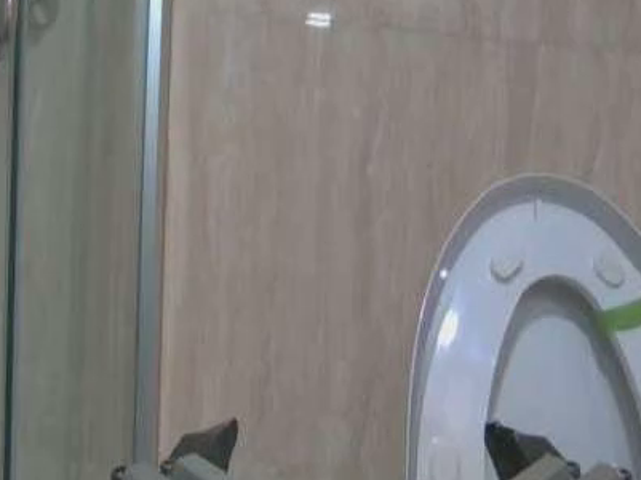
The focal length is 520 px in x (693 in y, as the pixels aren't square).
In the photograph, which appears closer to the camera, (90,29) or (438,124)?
(90,29)

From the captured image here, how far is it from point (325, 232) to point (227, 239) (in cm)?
17.5

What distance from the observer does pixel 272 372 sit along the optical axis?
0.923 m

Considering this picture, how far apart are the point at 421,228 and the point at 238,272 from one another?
332 mm

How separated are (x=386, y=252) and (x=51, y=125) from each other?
1.771 ft

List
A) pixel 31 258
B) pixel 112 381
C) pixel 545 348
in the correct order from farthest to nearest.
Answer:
pixel 112 381, pixel 545 348, pixel 31 258

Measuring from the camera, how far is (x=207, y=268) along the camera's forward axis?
0.944 metres

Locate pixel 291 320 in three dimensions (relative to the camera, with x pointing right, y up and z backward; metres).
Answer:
(-0.053, -0.109, -0.929)

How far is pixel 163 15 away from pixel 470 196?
58.7 cm

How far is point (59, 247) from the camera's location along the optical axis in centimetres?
65.5

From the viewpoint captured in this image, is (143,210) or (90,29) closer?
(90,29)

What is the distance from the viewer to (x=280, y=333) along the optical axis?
92.8 cm

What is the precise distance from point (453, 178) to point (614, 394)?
15.60 inches

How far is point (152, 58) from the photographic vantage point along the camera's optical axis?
0.920 m

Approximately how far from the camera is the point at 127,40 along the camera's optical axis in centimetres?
88.7

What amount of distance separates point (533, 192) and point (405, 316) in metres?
0.298

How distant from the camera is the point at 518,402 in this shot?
2.143 ft

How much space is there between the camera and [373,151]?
37.09 inches

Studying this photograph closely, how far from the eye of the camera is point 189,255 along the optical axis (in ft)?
3.107

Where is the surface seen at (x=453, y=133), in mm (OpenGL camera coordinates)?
(236, 142, -936)

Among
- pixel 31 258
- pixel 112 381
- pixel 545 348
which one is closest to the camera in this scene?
pixel 31 258

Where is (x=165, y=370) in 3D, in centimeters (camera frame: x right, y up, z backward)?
(-27.9, -17.6, -93.5)

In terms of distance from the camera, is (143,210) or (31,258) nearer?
(31,258)
